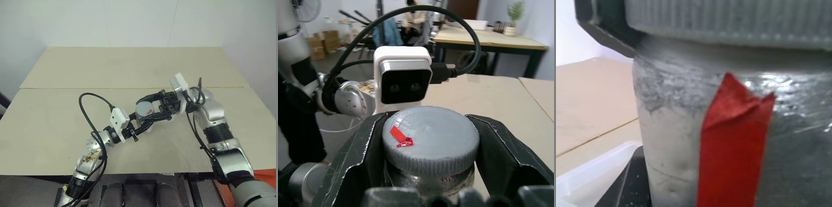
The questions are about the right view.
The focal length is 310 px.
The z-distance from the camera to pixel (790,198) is 5.4 cm.
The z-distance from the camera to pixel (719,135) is 5.5 cm.
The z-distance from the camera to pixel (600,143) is 36.8 cm.
